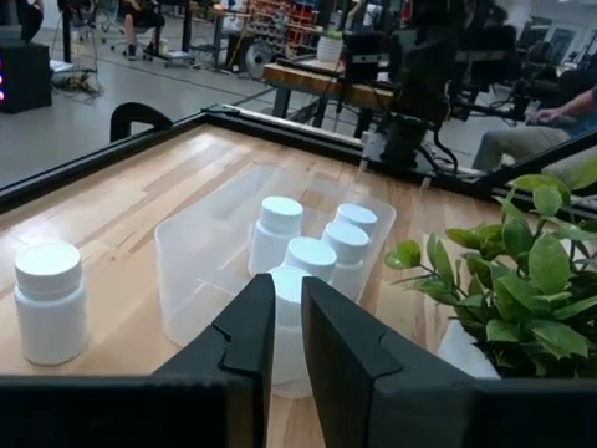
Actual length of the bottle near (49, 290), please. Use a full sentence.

Measured end to end, the bottle near (49, 290) is approximately 78 mm.

